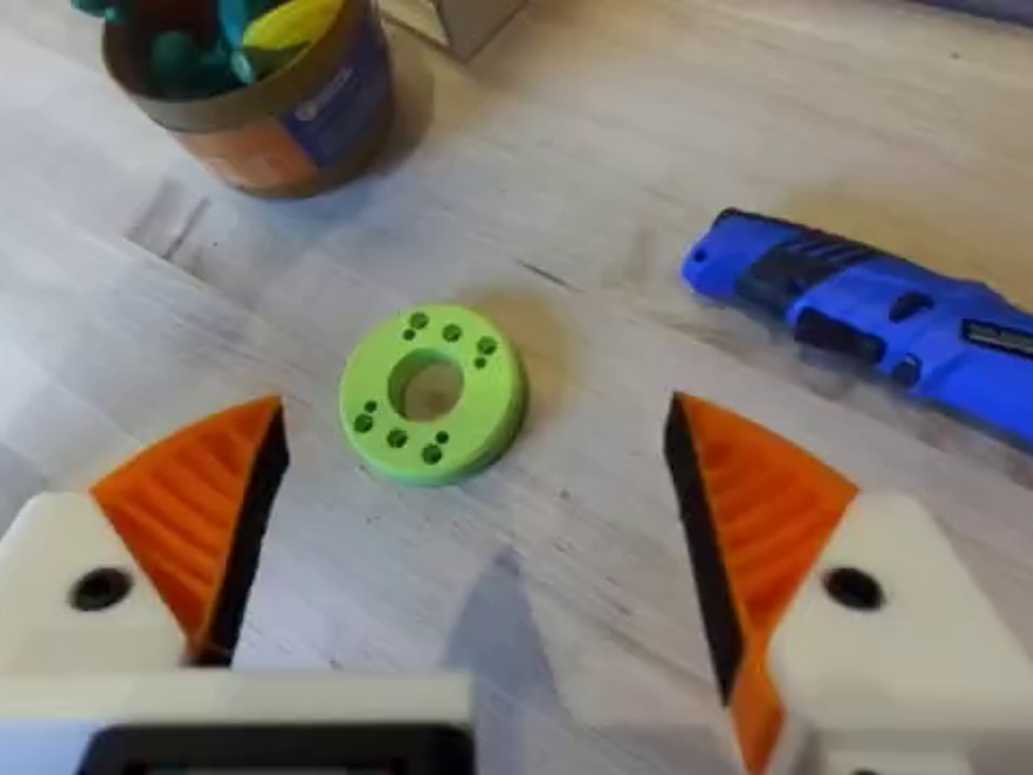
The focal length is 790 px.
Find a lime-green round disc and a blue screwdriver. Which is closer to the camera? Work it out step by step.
Lime-green round disc: at (433, 392), depth ~ 38.6 cm
Blue screwdriver: at (902, 332), depth ~ 30.3 cm
Compare the depths: 30.3 < 38.6
Closer to the camera: blue screwdriver
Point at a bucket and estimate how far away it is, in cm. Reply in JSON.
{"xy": [261, 97], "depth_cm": 36.9}
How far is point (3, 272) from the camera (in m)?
0.50
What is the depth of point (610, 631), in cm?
32.9
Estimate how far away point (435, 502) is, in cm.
37.0
